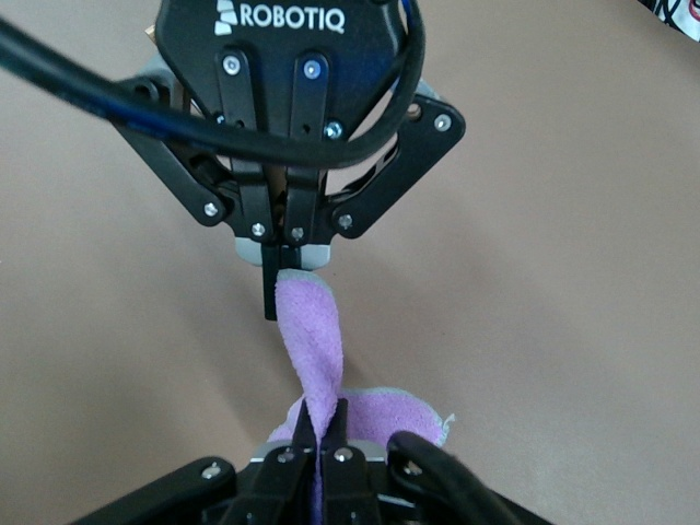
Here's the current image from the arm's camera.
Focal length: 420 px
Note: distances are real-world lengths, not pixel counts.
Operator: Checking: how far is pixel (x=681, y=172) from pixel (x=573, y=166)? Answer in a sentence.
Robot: The Euclidean distance from pixel (x=681, y=172) to pixel (x=573, y=166) measures 10.6 centimeters.
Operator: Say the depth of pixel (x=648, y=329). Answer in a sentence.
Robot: Relative to the camera, pixel (x=648, y=329) sits at a depth of 38.3 centimeters.
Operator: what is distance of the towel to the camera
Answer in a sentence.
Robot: The depth of the towel is 16.5 centimeters.
